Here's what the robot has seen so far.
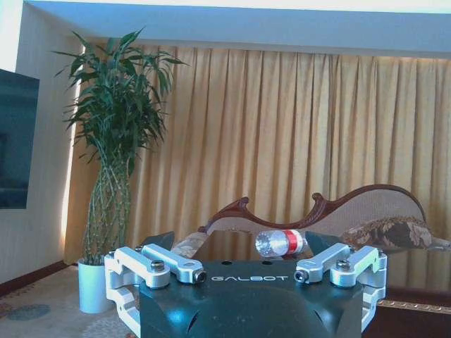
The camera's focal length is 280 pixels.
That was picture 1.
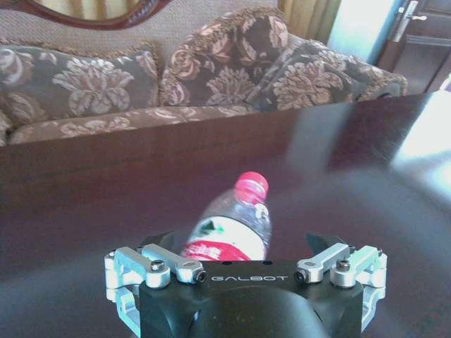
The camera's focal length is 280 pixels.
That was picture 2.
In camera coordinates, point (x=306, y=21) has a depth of 253 centimetres.
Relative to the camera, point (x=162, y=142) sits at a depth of 39 centimetres.
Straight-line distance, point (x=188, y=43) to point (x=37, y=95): 69 centimetres.
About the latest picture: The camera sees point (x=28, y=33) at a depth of 110 centimetres.
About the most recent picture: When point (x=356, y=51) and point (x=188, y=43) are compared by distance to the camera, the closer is point (x=188, y=43).
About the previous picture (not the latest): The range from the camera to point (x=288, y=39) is 238 centimetres.
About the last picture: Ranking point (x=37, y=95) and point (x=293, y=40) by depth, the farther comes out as point (x=293, y=40).
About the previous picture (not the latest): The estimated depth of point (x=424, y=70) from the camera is 265 centimetres.
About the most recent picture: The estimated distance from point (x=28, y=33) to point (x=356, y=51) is 204 centimetres.
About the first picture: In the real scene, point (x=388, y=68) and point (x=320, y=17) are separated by 113 centimetres, point to point.
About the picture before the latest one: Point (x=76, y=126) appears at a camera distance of 267 centimetres.
